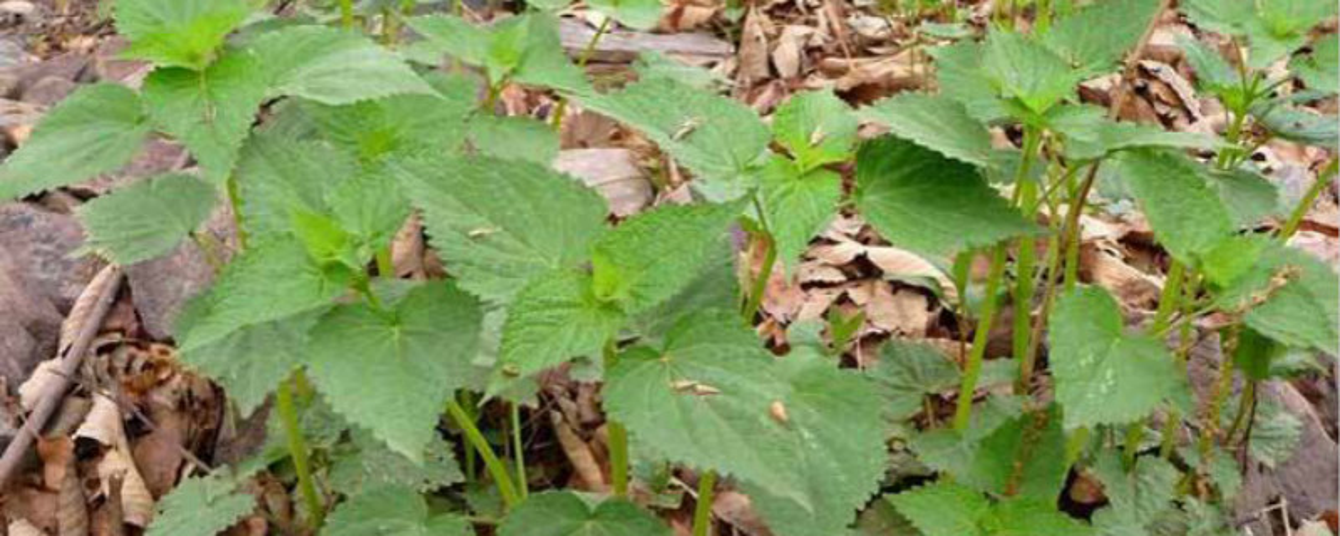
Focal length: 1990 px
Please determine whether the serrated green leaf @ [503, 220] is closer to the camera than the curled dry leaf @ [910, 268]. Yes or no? Yes.
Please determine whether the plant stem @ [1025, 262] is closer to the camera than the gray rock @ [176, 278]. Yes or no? Yes.
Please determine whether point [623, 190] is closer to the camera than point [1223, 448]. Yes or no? No.
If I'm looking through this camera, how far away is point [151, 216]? 1.11 m.
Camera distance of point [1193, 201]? 1.08 m.
